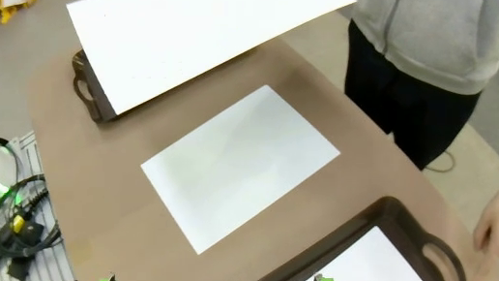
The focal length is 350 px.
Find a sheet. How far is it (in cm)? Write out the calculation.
Position in the image: (224, 171)
Endpoints: (169, 210), (304, 120)
Size in pixels = √((304 − 169)² + (210 − 120)²) = 162 px
True size ≈ 29.3 cm
Distance from the camera = focal length × true size ÷ size in pixels = 350 × 29.3 ÷ 162 = 63.3 cm
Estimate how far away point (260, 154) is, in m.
0.607
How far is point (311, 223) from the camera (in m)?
0.533
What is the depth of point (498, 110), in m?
1.500
